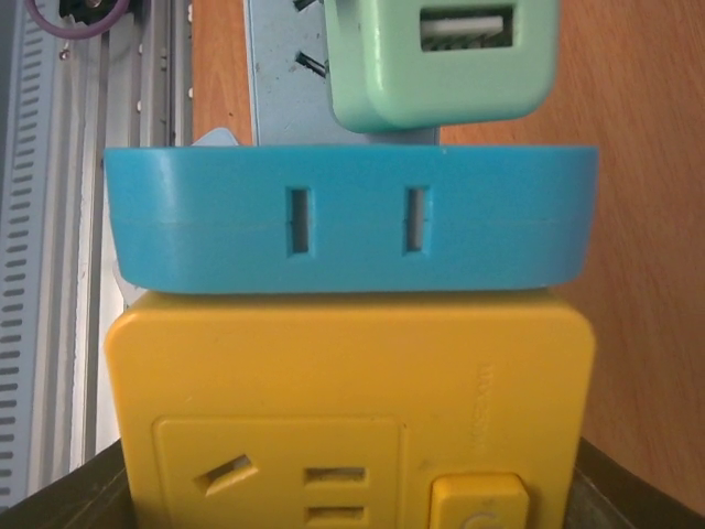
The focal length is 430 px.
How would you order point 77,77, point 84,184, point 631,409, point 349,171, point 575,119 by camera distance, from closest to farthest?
point 349,171 → point 631,409 → point 575,119 → point 84,184 → point 77,77

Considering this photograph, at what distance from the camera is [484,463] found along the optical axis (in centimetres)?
5.5

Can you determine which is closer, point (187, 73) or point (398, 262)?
point (398, 262)

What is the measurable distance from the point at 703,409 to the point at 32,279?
0.415 metres

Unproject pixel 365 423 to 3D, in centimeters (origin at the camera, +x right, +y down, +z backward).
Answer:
(0.2, 2.0, -5.3)

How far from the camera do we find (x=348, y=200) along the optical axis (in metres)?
0.046

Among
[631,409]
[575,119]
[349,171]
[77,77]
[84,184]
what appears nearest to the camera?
[349,171]

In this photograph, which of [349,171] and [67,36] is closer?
[349,171]

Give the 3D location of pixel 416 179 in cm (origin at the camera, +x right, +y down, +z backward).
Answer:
(0.7, -0.9, -4.6)

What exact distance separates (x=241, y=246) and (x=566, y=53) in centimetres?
27.6

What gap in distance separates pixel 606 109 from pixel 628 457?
184 millimetres

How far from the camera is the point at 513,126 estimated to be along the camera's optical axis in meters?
0.252

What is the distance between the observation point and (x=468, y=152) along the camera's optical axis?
0.045 metres

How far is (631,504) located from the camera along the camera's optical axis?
0.174 ft

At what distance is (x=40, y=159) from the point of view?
1.089 feet

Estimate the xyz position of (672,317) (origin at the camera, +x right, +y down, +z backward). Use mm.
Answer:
(162, 28, -214)

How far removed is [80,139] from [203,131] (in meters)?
0.105

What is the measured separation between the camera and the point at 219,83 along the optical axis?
0.309m

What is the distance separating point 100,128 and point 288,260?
0.347 metres

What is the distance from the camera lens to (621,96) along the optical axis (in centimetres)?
24.0

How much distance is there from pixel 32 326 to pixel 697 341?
1.327 ft

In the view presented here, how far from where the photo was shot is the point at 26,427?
0.288 meters
